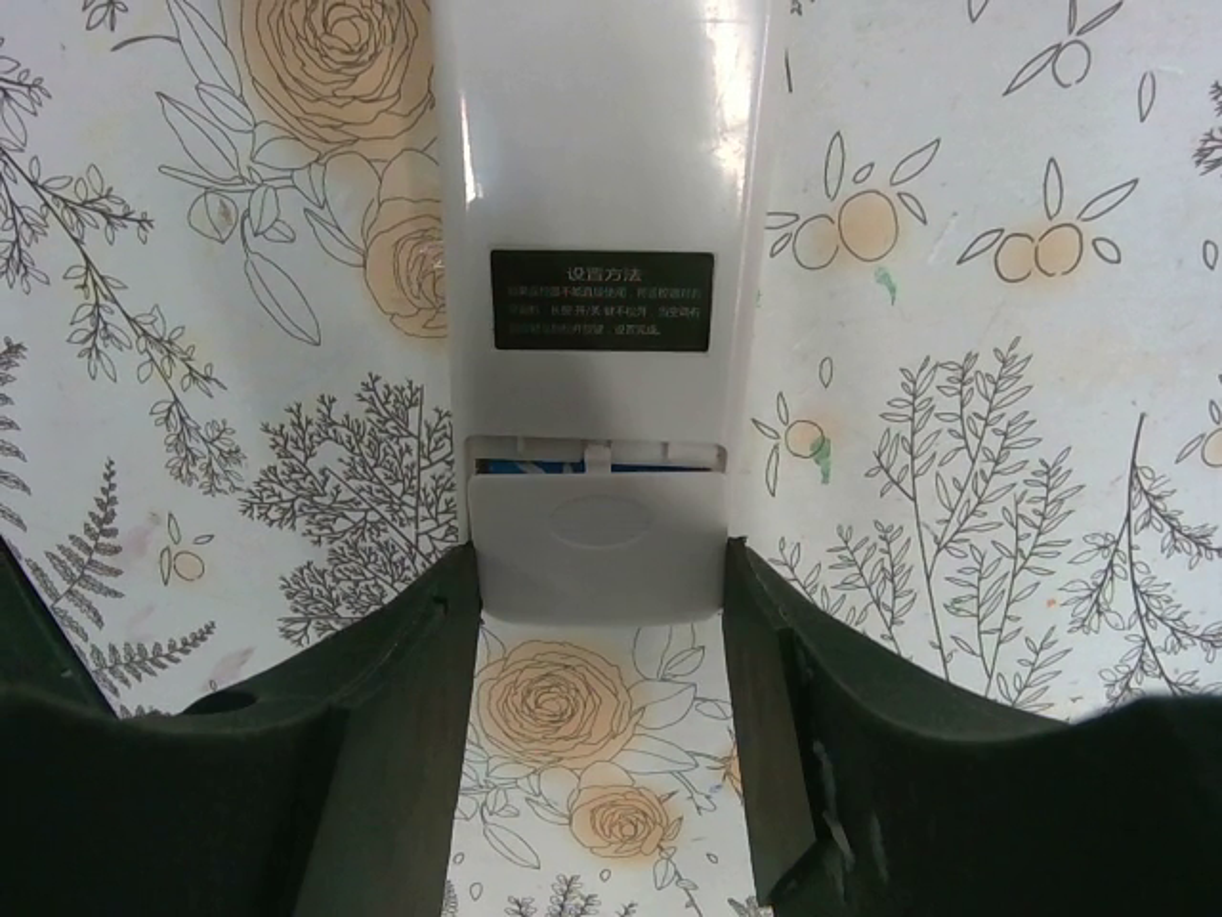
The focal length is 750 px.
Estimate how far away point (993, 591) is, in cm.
16.8
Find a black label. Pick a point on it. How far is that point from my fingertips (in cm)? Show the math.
Where the fingertips would meet: at (604, 563), depth ≈ 14.9 cm
Black label: at (558, 300), depth ≈ 12.6 cm
Forward = object depth - fingertip depth = 12.6 - 14.9 = -2.3 cm
Right of the fingertips ≈ -0.8 cm
Down from the fingertips ≈ -4.7 cm
Distance = sqrt(forward^2 + right^2 + down^2) = sqrt((-2.3)^2 + (-0.8)^2 + (-4.7)^2) = 5.3 cm
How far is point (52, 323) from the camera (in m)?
0.149
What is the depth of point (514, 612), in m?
0.147
